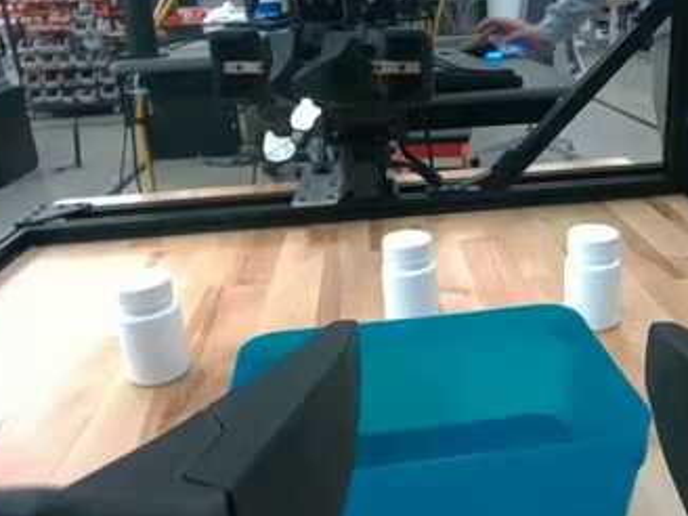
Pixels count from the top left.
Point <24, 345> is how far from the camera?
Approximately 693 mm.
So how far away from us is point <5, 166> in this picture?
Approximately 4436 mm.
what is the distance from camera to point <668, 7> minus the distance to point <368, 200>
Approximately -161 mm.
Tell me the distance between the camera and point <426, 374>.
Approximately 465 mm.
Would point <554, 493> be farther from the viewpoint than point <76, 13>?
No.
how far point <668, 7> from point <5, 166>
Approximately 4374 mm.
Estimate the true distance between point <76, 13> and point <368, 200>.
Approximately 4368 mm.
